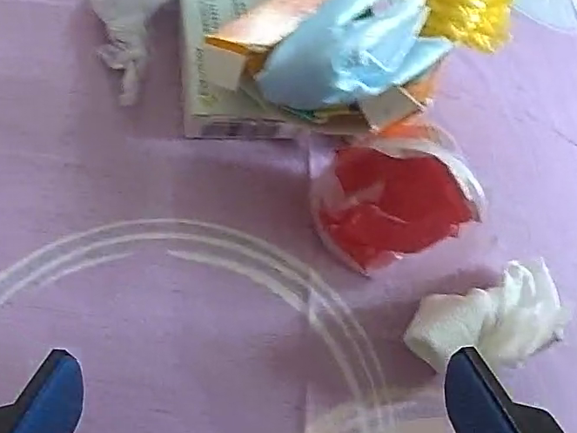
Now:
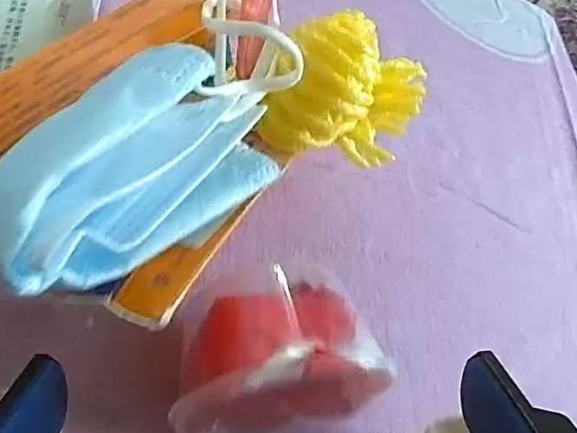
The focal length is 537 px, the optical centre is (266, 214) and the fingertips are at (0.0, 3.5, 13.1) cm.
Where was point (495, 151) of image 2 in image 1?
[558, 94]
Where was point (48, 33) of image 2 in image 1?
out of view
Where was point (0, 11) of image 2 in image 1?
out of view
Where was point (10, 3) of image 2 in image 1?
out of view
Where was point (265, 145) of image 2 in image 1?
[430, 34]
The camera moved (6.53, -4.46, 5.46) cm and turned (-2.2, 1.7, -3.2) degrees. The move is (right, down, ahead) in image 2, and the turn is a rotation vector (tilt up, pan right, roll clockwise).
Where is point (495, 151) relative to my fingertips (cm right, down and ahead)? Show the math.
In image 1: (558, 94)
Lens distortion: too large to triangulate
Depth by eye ≈ 23.5 cm
Right of the camera ≈ 10.8 cm
Down from the camera ≈ -3.0 cm
From the fingertips = (right, down, depth) - fingertips = (10.8, -3.0, 23.5) - (0.0, 3.5, 13.1) = (10.8, -6.5, 10.4) cm
If I closed now, would that point be between the fingertips? no
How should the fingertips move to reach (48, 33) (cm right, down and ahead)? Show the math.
In image 1: out of view, so can't triangulate
Depth by eye ≈ 14.7 cm
Right of the camera ≈ -6.6 cm
Down from the camera ≈ -5.5 cm
From the fingertips = (right, down, depth) - fingertips = (-6.6, -5.5, 14.7) - (0.0, 3.5, 13.1) = (-6.6, -9.0, 1.6) cm
If I closed now, would that point be between the fingertips? no
